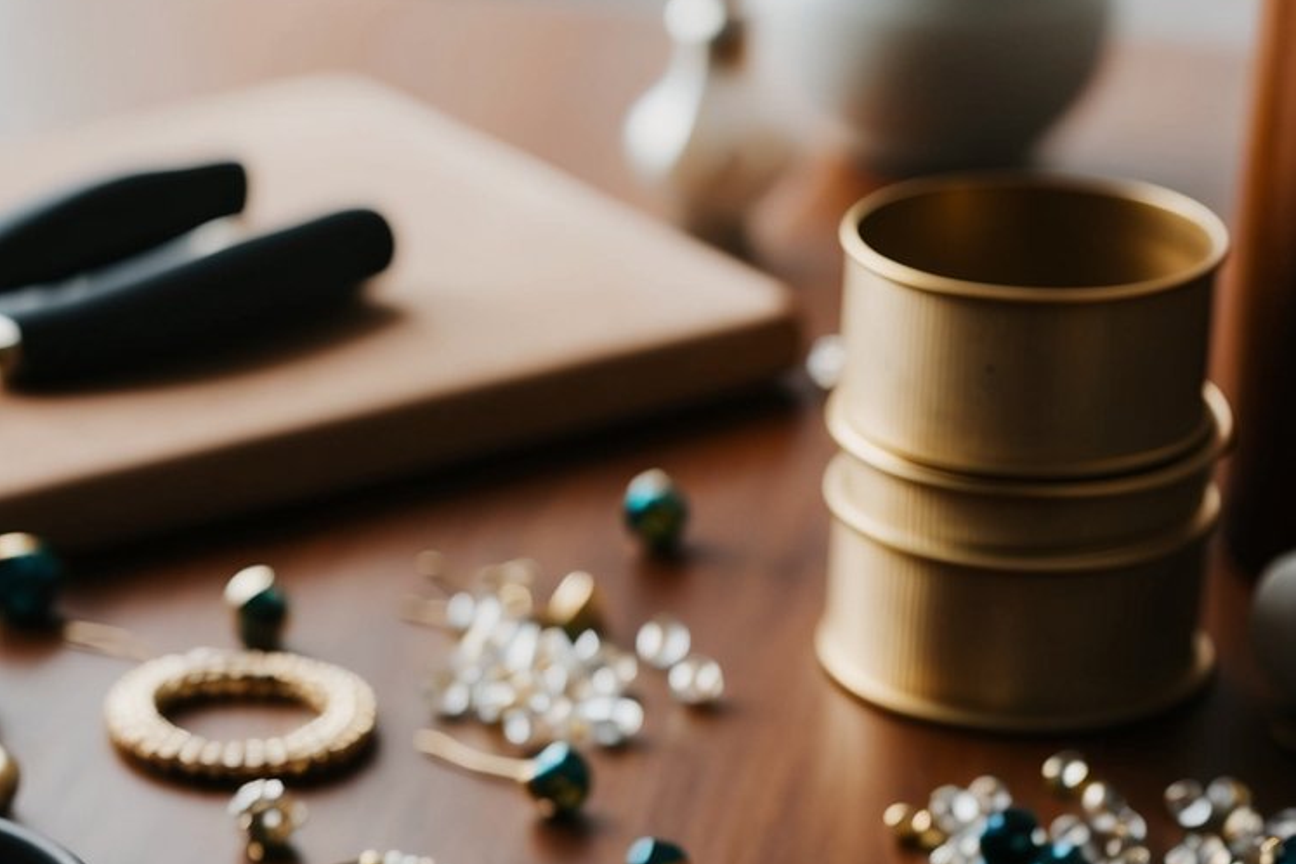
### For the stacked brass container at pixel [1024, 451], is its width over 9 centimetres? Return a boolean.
False

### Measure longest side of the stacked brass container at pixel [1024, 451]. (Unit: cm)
Estimated 7.8 centimetres.

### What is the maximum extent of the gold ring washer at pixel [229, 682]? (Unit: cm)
It's 4.0 centimetres long.

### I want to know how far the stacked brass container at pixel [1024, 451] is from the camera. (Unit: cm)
Maybe 53.6 centimetres.

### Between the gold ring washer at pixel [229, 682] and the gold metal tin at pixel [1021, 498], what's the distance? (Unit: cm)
Just about 12.3 centimetres.

